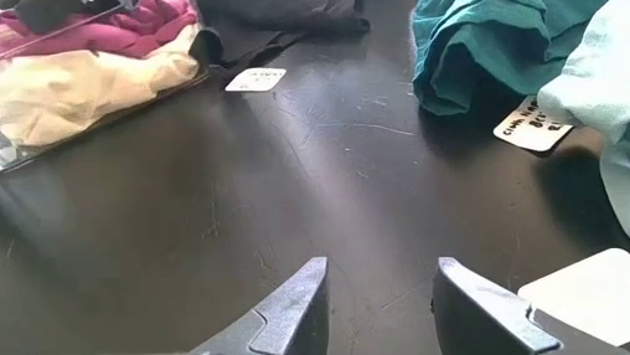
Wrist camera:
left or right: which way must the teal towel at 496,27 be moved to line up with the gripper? Left
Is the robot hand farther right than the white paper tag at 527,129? No
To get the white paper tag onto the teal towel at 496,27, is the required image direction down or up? Up
